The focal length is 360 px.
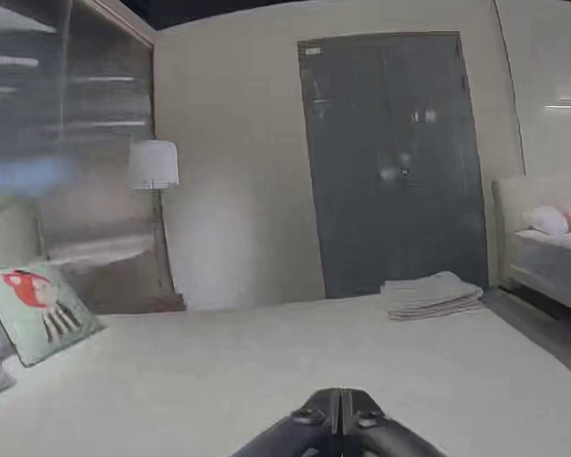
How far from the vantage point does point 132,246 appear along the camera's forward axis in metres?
2.604

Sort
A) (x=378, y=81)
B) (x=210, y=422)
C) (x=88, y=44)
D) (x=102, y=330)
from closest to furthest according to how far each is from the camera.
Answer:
(x=210, y=422), (x=102, y=330), (x=88, y=44), (x=378, y=81)

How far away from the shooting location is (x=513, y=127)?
2594 mm

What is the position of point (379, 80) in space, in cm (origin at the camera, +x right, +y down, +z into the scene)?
(76.2, -127.0, 278.0)

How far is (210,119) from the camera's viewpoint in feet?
9.926

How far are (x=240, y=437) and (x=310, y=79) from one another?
9.371ft

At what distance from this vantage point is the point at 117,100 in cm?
256.8

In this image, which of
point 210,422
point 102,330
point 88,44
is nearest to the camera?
point 210,422

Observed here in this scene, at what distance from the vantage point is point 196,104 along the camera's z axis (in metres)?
3.042

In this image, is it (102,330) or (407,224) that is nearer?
(102,330)

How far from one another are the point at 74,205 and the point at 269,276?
165.5 cm

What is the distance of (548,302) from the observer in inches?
76.27

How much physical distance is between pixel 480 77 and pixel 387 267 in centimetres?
189.8

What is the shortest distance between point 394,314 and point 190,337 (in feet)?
2.192

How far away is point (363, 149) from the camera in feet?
9.322

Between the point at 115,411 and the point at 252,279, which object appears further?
the point at 252,279

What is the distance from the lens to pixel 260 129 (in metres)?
2.963

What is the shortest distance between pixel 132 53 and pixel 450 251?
328.0 cm

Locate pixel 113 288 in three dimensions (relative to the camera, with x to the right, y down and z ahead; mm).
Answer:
(-1202, 398, 2284)

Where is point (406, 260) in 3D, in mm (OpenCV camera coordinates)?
(1007, 268, 2843)

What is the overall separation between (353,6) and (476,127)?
1.554 m

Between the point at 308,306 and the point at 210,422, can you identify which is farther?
the point at 308,306

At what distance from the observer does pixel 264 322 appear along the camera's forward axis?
118.2 cm
